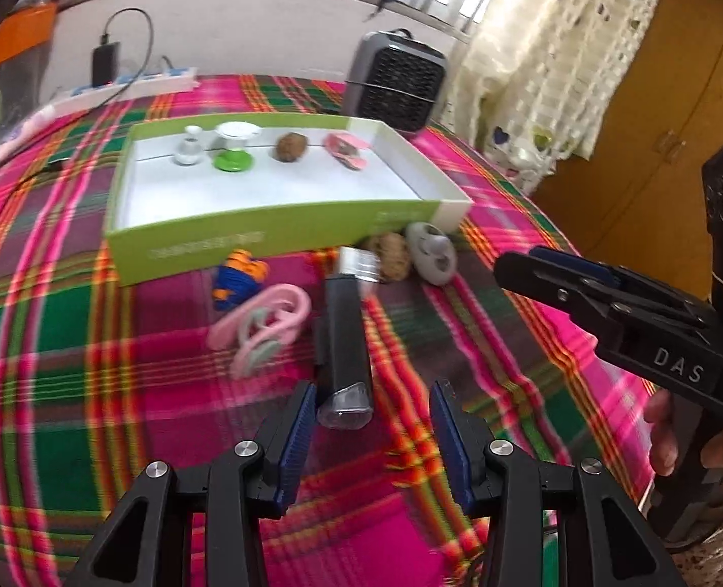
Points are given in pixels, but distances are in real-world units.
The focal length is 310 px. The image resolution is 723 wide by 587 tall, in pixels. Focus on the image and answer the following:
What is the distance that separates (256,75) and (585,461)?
0.638m

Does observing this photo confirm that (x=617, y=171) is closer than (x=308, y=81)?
No

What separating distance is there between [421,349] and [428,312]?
0.029m

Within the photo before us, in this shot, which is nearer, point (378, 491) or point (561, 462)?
point (378, 491)

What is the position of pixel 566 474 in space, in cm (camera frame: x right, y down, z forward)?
(5.6, 4.9, 6.1)

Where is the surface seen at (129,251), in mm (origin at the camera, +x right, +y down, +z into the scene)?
(-109, -21, 117)

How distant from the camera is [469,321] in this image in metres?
0.191

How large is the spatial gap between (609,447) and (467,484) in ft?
0.612

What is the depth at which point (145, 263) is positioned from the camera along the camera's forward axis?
12.7 centimetres

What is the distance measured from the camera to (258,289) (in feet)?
0.489

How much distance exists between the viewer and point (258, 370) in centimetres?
12.9

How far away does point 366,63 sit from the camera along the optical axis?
0.908 ft

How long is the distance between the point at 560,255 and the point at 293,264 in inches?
6.13

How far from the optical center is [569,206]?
2.877 feet

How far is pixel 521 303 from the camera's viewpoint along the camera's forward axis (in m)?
0.222

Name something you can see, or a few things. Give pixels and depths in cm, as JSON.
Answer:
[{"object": "black stick", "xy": [346, 342], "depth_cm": 12.4}]

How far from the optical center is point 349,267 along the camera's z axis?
0.500 feet

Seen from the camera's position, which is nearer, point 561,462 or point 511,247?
point 561,462
